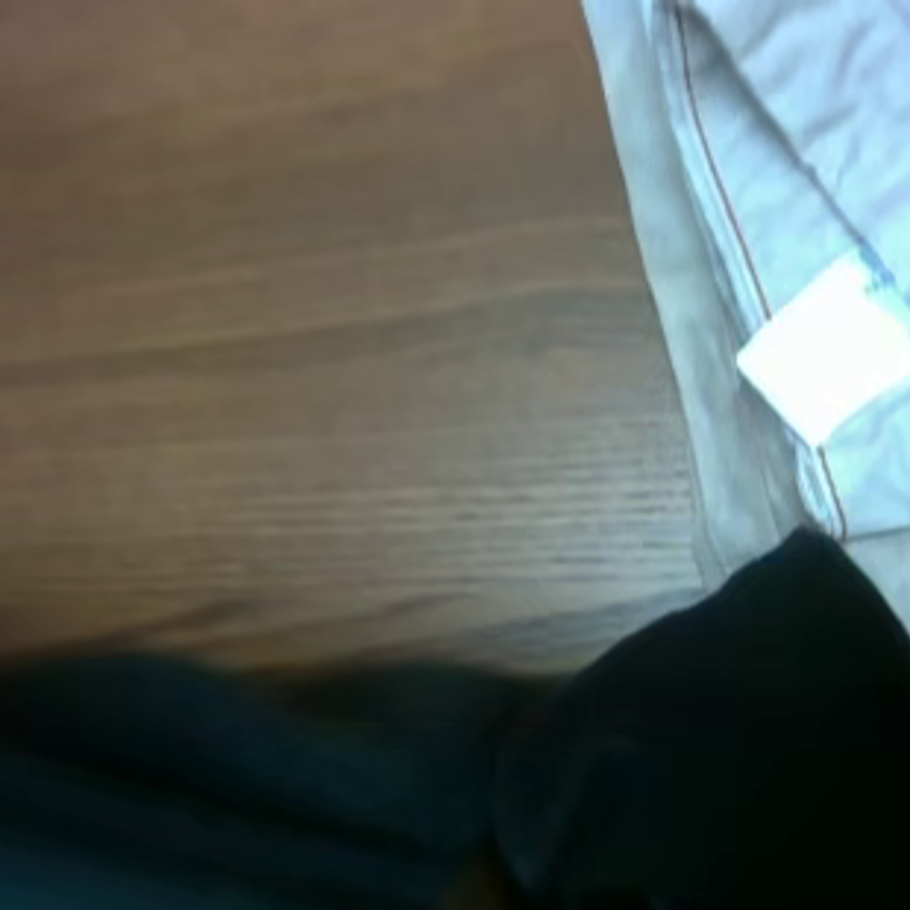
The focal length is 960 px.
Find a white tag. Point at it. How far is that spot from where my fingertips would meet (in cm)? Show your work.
Where the fingertips would meet: pixel (538, 873), depth ≈ 9.5 cm
White tag: pixel (832, 353), depth ≈ 23.2 cm
Ahead = object depth − fingertip depth = 23.2 − 9.5 = 13.7 cm
Right of the fingertips ≈ 7.1 cm
Down from the fingertips ≈ -7.6 cm
Straight-line distance = √(ahead² + right² + down²) = √(13.7² + 7.1² + (-7.6)²) = 17.2 cm
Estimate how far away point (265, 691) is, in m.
0.33
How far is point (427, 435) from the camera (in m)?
0.32
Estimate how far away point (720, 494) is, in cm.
28.2
